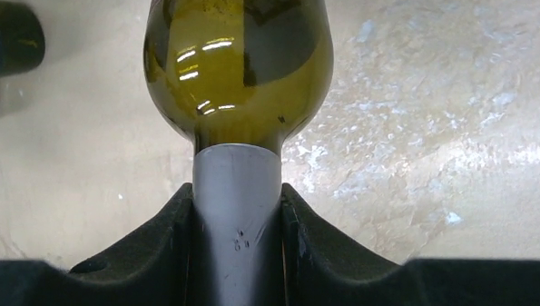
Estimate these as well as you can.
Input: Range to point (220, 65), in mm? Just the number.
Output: 121
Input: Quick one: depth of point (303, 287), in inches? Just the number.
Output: 3.6
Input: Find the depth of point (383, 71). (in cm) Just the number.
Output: 28.1
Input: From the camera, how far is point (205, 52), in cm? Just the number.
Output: 12.1
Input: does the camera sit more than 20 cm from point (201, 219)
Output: No
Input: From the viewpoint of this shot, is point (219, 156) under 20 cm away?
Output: Yes
